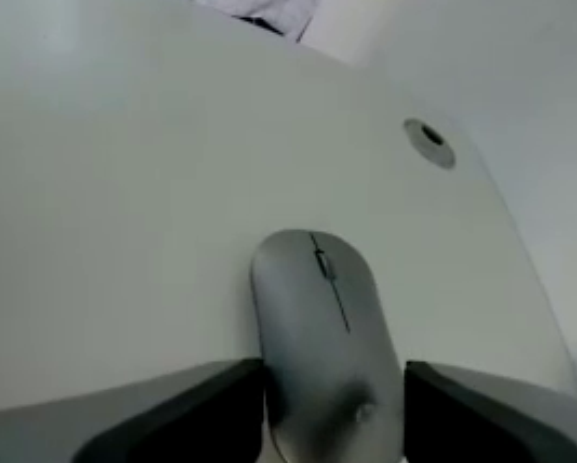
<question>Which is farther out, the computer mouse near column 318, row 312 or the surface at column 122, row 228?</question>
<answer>The surface at column 122, row 228</answer>
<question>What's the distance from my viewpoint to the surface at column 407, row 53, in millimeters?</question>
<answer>504mm</answer>
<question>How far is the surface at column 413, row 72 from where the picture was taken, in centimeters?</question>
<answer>47.4cm</answer>
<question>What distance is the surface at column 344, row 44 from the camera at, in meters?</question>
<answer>0.806m</answer>
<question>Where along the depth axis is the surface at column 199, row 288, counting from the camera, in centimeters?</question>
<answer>13.8cm</answer>
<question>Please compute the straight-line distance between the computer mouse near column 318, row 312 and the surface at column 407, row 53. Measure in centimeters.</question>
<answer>55.9cm</answer>
